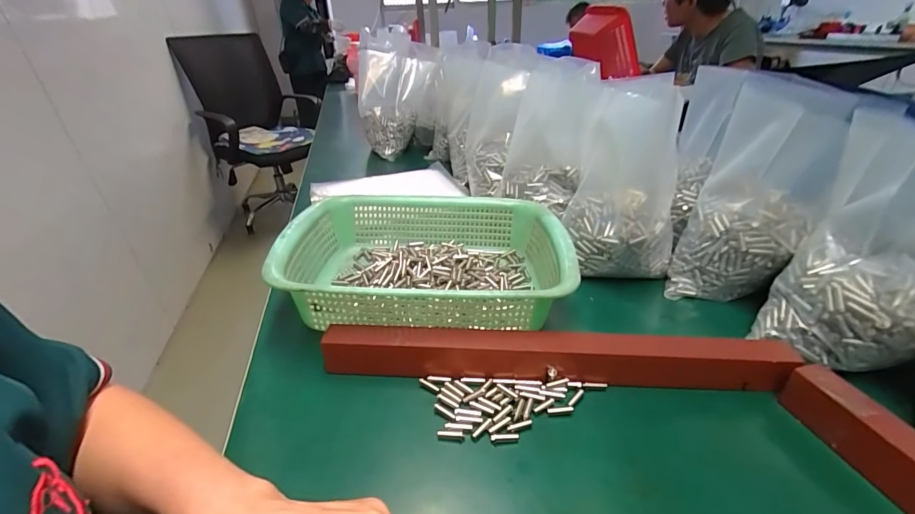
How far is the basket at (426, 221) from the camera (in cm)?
45.1
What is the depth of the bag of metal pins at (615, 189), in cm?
46.6
